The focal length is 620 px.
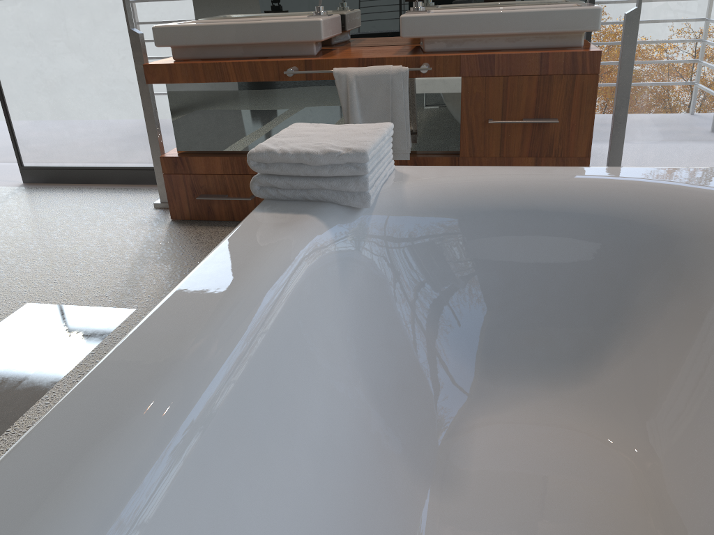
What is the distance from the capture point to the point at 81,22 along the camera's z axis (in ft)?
18.0

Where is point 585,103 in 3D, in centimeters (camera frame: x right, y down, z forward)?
(87, -60, 235)

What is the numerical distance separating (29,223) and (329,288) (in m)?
2.27

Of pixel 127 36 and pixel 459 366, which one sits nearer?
pixel 459 366

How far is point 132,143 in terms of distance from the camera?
28.2 feet

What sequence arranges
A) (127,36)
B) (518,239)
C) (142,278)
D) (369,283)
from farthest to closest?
(127,36), (142,278), (518,239), (369,283)

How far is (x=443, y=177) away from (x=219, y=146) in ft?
4.81

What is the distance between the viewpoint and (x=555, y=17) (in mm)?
2307

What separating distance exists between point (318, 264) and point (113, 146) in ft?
26.4

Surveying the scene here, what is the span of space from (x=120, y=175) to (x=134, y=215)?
2.00 feet

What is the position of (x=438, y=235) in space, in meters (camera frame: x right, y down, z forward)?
(0.20, -0.06, 1.54)

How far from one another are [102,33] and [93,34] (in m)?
0.09

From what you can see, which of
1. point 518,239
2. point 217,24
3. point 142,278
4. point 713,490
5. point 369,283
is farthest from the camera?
point 217,24

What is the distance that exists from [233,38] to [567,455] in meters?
2.07

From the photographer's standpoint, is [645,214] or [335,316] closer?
[335,316]

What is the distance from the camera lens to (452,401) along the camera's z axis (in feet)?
4.79

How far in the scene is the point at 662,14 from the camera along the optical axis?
15.3 ft

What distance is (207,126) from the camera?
2.74m

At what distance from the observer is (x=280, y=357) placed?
104cm

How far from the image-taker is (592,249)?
150 centimetres

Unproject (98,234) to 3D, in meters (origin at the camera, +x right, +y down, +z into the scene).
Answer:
(-1.17, -0.12, 2.79)

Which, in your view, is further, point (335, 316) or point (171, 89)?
point (171, 89)

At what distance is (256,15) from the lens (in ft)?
9.55
